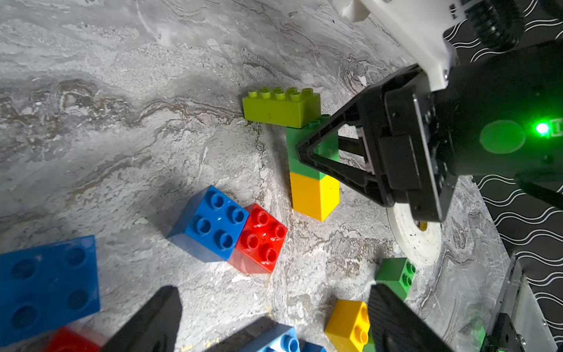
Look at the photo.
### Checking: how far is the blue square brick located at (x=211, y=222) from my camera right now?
15.1 centimetres

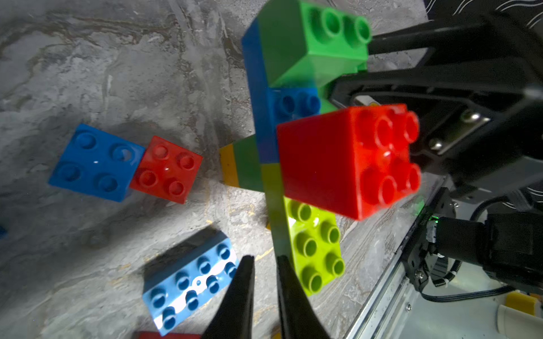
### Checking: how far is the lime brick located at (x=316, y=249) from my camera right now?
10.1 centimetres

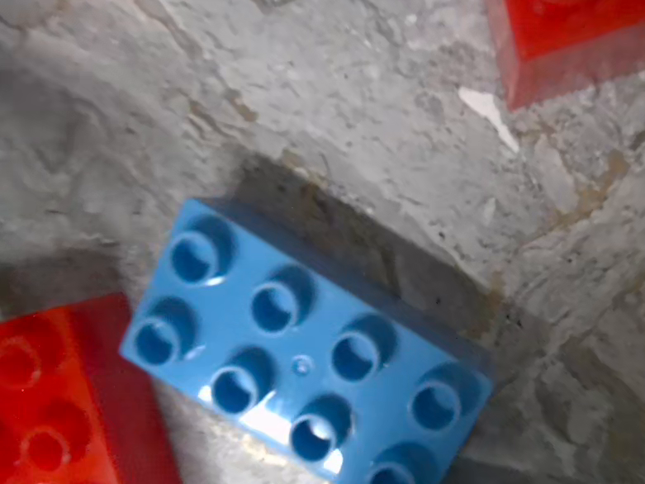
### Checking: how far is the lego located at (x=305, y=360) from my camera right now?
10.2 centimetres

